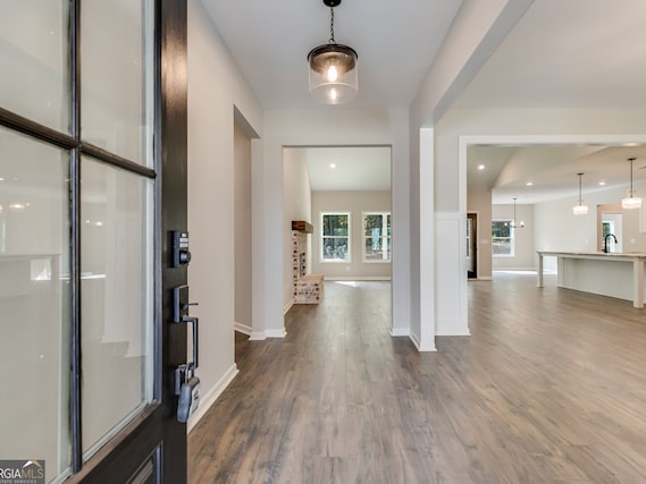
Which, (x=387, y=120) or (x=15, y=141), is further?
(x=387, y=120)

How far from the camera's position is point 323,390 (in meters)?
2.63

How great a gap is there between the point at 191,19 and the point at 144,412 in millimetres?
2246

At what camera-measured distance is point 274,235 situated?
418 cm

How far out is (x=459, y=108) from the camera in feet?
13.5

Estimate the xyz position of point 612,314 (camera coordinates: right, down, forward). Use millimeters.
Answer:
(4344, 1089, 5168)

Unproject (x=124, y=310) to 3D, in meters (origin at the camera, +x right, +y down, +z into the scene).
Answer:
(-0.45, 0.16, 0.83)

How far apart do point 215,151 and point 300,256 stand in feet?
15.3

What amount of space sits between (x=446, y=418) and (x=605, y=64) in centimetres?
336

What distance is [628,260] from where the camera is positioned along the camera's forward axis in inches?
238

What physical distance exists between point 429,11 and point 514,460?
2.72 metres

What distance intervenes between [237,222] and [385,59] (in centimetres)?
253

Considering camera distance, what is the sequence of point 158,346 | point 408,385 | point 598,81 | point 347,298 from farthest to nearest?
point 347,298, point 598,81, point 408,385, point 158,346

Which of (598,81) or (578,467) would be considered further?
(598,81)

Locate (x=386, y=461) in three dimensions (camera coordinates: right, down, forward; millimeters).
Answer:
(320, 1105, 1771)

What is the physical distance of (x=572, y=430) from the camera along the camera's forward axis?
202 cm

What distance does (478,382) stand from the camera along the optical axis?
9.01 feet

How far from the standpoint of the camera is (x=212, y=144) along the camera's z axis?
100 inches

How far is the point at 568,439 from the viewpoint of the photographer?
1.93 meters

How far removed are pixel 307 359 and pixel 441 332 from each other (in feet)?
5.67

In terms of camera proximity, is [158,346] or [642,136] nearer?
[158,346]

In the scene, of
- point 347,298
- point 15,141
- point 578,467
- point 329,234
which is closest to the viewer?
point 15,141

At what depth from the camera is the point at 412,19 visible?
245 centimetres
